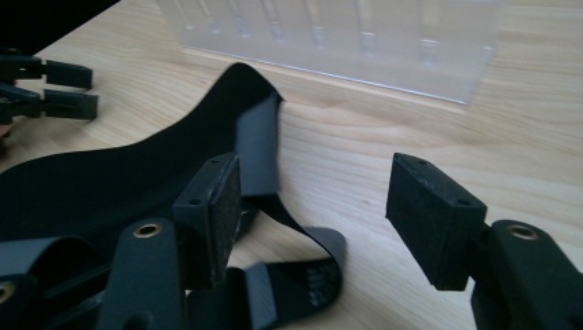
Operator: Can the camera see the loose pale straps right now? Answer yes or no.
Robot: no
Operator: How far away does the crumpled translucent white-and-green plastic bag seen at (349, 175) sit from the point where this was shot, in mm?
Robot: can't see any crumpled translucent white-and-green plastic bag
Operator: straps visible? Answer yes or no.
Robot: yes
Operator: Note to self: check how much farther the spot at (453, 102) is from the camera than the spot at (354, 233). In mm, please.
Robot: 39
